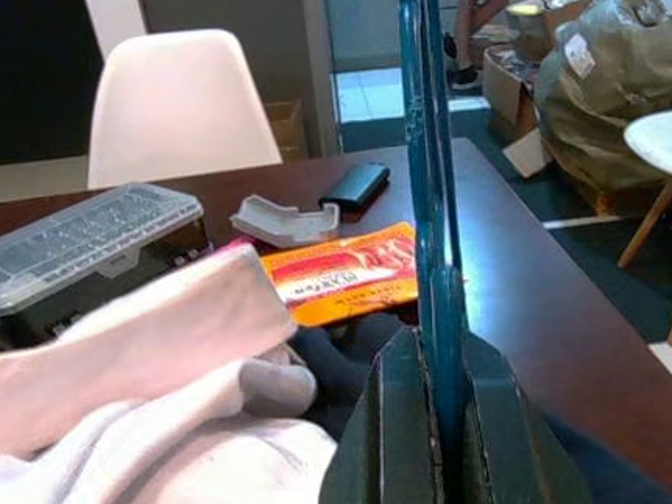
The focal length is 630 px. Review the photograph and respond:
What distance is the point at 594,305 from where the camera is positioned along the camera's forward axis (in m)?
0.389

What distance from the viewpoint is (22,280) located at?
1.408 feet

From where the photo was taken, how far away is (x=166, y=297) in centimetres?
23.8

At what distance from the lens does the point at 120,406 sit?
0.203 metres

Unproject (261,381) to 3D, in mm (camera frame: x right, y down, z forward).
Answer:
(-25, 43, 213)

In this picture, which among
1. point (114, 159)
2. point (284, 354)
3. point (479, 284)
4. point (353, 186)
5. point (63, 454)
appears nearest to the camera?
point (63, 454)

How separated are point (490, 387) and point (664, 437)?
0.250 m

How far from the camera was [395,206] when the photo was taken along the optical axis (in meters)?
0.551

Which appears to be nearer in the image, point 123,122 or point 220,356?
point 220,356

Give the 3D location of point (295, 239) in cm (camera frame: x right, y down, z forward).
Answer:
(-3.2, -1.0, 51.2)

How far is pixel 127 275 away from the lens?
0.454 metres

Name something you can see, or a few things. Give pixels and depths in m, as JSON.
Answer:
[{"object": "orange packet", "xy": [345, 270], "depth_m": 0.432}]

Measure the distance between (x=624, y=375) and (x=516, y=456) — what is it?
29.0 cm

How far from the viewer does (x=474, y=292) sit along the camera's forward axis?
16.12 inches

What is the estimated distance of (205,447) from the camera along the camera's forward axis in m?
0.181

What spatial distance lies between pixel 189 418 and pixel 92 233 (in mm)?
327

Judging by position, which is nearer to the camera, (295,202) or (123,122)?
(295,202)

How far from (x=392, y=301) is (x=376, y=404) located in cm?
29.3
